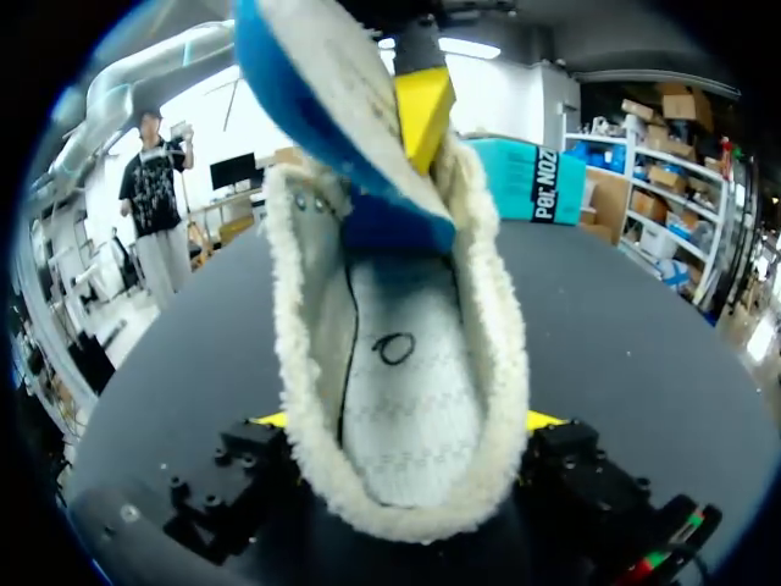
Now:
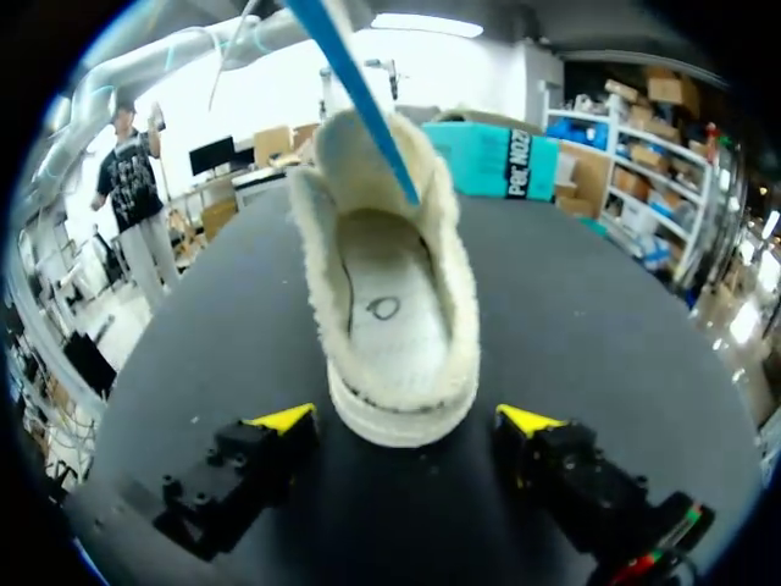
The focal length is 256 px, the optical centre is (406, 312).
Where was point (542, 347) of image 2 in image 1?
[591, 398]
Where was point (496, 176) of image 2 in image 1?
[522, 197]
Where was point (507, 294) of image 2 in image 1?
[547, 331]
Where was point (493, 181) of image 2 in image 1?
[520, 203]
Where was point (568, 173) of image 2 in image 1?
[587, 198]
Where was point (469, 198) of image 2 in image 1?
hidden
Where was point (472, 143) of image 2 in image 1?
[498, 160]
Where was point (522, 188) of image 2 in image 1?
[550, 211]
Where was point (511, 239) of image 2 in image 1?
[545, 265]
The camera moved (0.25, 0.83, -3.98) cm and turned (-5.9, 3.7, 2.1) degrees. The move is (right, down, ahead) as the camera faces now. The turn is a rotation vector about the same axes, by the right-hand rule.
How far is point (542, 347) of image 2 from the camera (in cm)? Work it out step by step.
In image 1: (591, 398)
Lens distortion: too large to triangulate
Depth ≈ 16.0 cm
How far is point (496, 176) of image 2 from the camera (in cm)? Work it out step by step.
In image 1: (522, 197)
Lens distortion: too large to triangulate
Depth ≈ 41.8 cm
